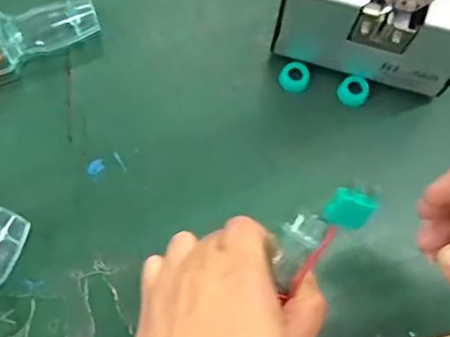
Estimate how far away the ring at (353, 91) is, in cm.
38.3
